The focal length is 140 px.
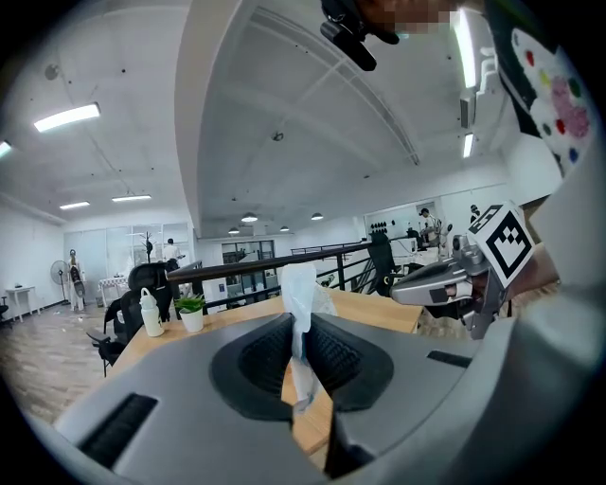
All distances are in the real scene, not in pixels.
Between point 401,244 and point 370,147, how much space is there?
304.4 cm

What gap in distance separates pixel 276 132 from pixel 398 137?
3100mm

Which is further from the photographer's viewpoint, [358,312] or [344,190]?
[344,190]

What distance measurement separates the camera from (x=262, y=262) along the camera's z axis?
3.529 feet

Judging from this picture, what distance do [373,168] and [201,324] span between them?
572.1 centimetres

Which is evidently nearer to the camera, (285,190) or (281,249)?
(285,190)

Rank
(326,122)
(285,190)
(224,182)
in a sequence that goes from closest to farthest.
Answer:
(326,122)
(224,182)
(285,190)

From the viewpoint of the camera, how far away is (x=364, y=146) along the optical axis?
10.741 feet

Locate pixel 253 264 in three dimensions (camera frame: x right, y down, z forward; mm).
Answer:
(-363, 169, 1027)

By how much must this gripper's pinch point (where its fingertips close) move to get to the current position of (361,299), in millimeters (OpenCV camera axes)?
(335, 280, 646)

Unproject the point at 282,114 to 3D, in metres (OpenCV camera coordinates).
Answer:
(-0.362, -2.415, 2.135)

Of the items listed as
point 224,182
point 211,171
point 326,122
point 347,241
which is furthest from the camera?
point 347,241

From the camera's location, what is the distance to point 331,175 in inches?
183.16

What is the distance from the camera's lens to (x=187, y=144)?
1.033m

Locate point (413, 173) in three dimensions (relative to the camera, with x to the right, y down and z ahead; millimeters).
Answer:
(4177, -2572, 4243)

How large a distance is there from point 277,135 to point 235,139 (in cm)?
124.5

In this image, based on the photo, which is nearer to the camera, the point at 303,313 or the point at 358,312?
the point at 303,313

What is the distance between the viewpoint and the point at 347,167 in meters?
4.219

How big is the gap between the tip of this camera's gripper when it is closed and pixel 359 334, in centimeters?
4.8

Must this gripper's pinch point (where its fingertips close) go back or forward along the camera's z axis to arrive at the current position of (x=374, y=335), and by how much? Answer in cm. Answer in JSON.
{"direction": "back", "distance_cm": 4.6}

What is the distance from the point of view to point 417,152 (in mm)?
3283

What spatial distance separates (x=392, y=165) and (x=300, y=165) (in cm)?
331.3

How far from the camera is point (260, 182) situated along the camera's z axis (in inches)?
174.80

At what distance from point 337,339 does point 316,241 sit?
656.8 cm

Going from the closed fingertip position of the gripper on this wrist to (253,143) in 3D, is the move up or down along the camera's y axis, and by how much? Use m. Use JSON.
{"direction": "up", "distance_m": 2.299}

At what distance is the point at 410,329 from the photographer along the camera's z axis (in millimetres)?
392

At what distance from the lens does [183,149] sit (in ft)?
3.470
